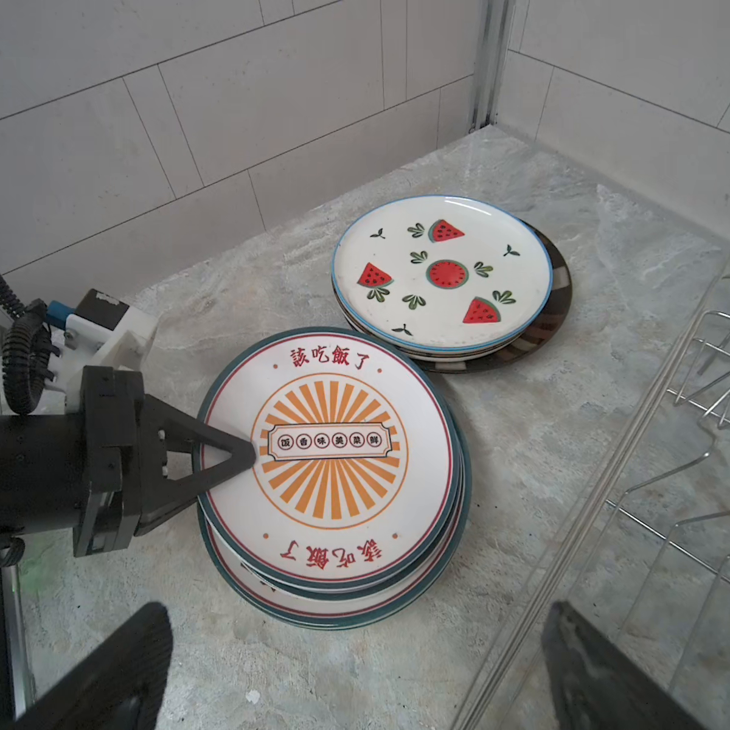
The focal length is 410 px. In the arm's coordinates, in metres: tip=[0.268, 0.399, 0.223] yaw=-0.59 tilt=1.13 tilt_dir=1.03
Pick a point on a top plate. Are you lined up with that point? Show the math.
Top plate: at (332, 454)
Where the gripper would land if lowered straight down: (374, 693)
Gap right in the picture ≈ -0.023 m
Gap up in the picture ≈ 0.134 m
Picture right, in the arm's axes = (cos(yaw), sin(yaw)) = (cos(-0.59), sin(-0.59)) = (0.831, -0.556)
Picture up, in the arm's axes = (-sin(yaw), cos(yaw)) = (0.556, 0.831)
Move = gap right · picture right + gap up · picture up = -0.023 · (0.831, -0.556) + 0.134 · (0.556, 0.831) = (0.055, 0.124) m
Target = tip + move = (0.268, 0.399) + (0.055, 0.124) = (0.323, 0.523) m
Length of the move = √(0.055² + 0.124²) = 0.136 m
Lined up (within 0.02 m)? 0.136 ≥ 0.02, so no
